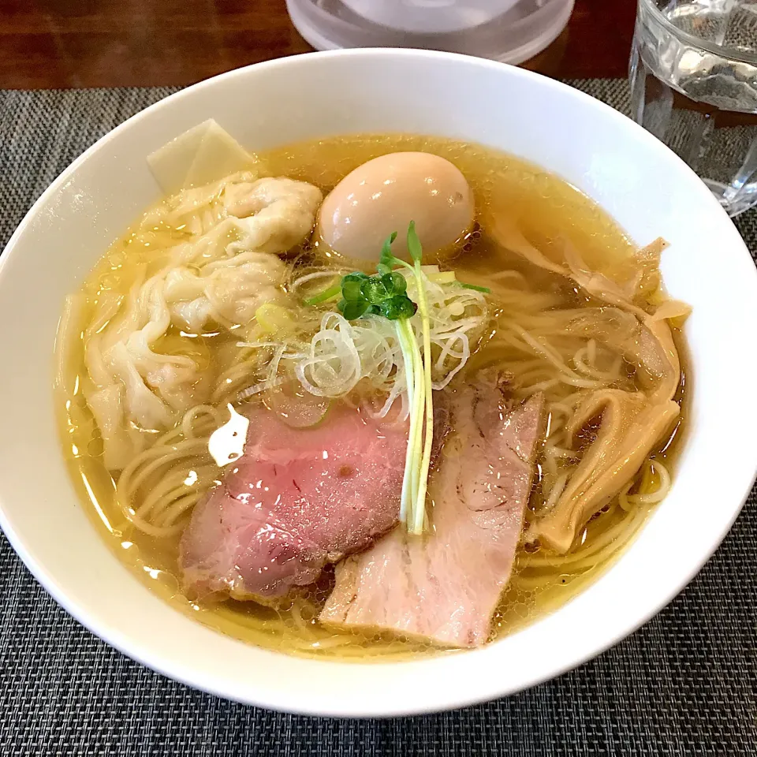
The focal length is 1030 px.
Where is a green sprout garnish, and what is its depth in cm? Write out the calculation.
Location: (414, 354)
Edge pixels: (385, 240), (426, 527)
Size in the image = sqrt((426 - 385)**2 + (527 - 240)**2) = 290 px
True size ~ 8.9 cm
Distance from the camera = focal length * true size / size in the image = 1030 * 8.9 / 290 = 31.6 cm
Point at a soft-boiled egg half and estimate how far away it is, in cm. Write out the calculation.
Location: (396, 207)
Edge pixels: (318, 221), (471, 193)
Size in the image = sqrt((471 - 318)**2 + (221 - 193)**2) = 156 px
True size ~ 5.3 cm
Distance from the camera = focal length * true size / size in the image = 1030 * 5.3 / 156 = 35.0 cm
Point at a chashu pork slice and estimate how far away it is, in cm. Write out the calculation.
Location: (457, 535)
Edge pixels: (393, 632), (535, 395)
Size in the image = sqrt((535 - 393)**2 + (632 - 395)**2) = 276 px
True size ~ 8.2 cm
Distance from the camera = focal length * true size / size in the image = 1030 * 8.2 / 276 = 30.6 cm
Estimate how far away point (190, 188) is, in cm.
37.0
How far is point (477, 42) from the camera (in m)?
0.421
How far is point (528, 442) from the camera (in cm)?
32.2
